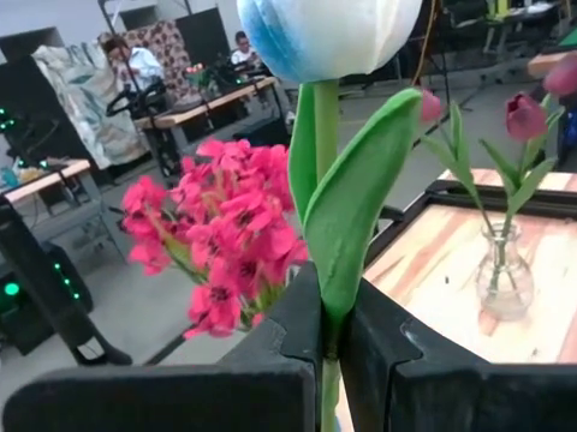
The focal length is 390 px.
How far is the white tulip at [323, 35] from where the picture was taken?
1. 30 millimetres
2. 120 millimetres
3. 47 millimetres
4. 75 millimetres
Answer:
4. 75 millimetres
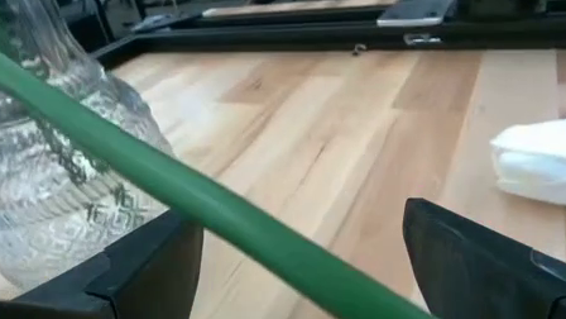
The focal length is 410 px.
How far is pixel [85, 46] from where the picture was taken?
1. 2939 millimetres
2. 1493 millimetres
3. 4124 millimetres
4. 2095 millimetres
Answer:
1. 2939 millimetres
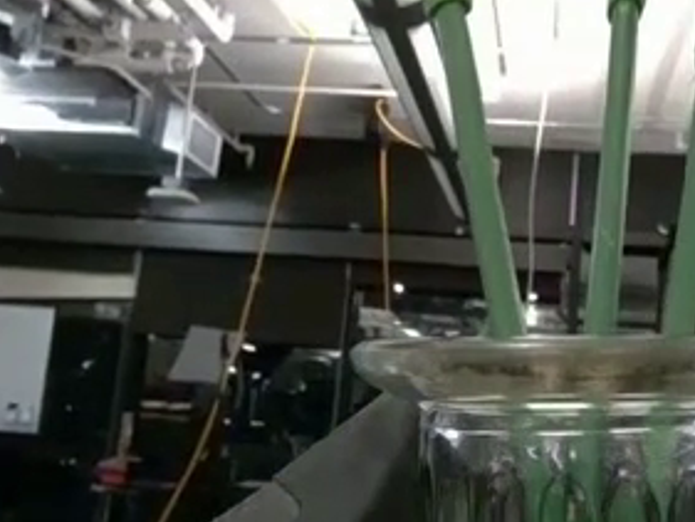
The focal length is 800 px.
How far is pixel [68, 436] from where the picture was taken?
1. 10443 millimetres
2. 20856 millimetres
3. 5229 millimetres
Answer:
3. 5229 millimetres
